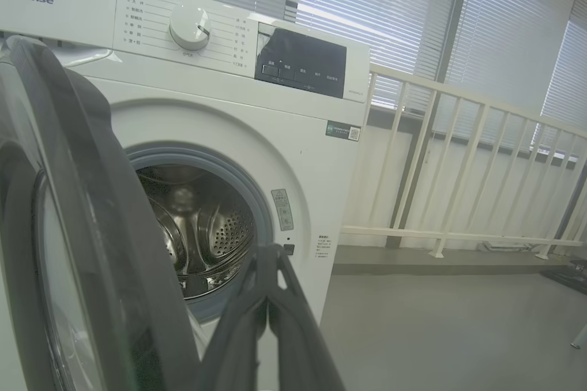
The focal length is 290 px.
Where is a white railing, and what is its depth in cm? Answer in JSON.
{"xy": [553, 203], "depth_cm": 188.7}
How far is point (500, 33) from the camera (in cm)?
139.8
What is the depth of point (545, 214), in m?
1.897
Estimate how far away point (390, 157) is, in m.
1.489
